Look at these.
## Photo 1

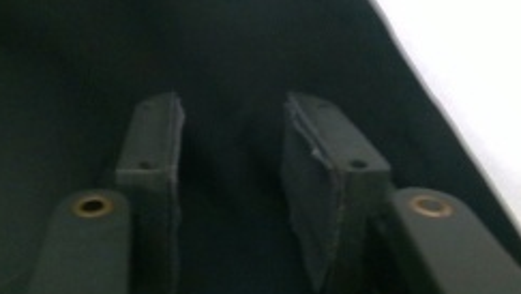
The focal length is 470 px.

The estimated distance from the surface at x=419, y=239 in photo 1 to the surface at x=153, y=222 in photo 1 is 38 mm.
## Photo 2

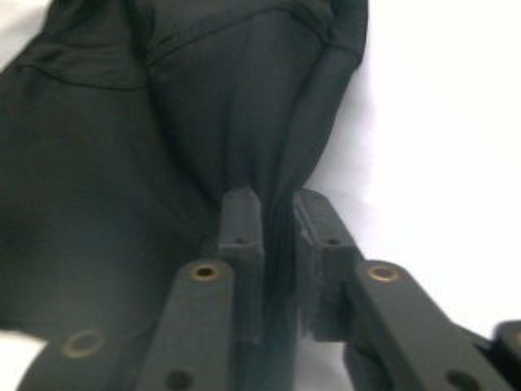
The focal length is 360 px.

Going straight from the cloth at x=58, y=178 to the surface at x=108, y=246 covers 49 mm.
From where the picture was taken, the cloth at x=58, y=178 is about 165 mm away.
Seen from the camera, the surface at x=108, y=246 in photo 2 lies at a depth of 145 mm.
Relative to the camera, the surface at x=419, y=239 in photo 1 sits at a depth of 67 mm.
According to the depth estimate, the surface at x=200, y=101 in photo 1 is 140 mm from the camera.
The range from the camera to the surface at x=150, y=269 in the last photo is 138 mm.
